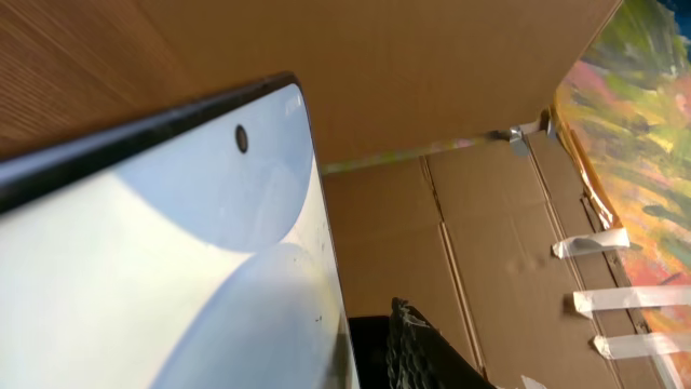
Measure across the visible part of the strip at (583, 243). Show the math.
Physical size ≈ 20.0 cm
Edges: (553, 249), (627, 236)
Apparent size = √((627 - 553)² + (249 - 236)²) = 75 px
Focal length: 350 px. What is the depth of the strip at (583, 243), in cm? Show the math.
Distance from the camera = focal length × physical size / apparent size = 350 × 20.0 / 75 = 93.3 cm
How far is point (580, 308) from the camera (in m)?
0.91
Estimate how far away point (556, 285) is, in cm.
93.4
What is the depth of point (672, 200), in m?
0.97
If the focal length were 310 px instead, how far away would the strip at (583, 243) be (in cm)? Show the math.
Distance from the camera = focal length × physical size / apparent size = 310 × 20.0 / 75 = 82.7 cm
